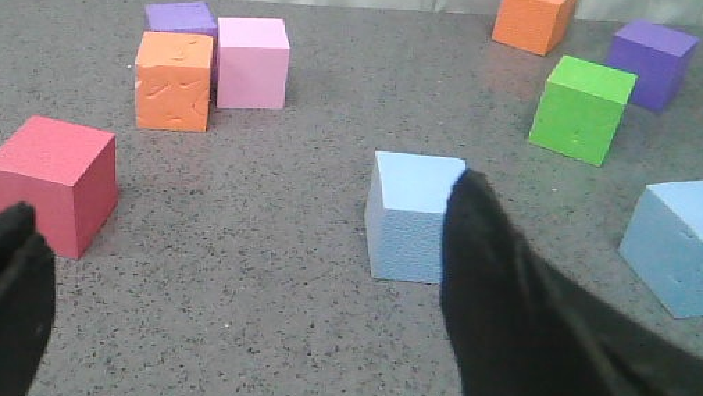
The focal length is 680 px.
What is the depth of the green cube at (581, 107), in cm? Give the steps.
Real size ≈ 8.1 cm
Opposite edges: (565, 155), (597, 64)
Size in pixels = sqrt((597 - 565)^2 + (155 - 64)^2) = 96 px
Distance = focal length * real size / size in pixels = 680 * 8.1 / 96 = 57.4 cm
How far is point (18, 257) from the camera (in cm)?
9.4
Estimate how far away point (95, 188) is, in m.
0.441
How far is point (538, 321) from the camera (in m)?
0.084
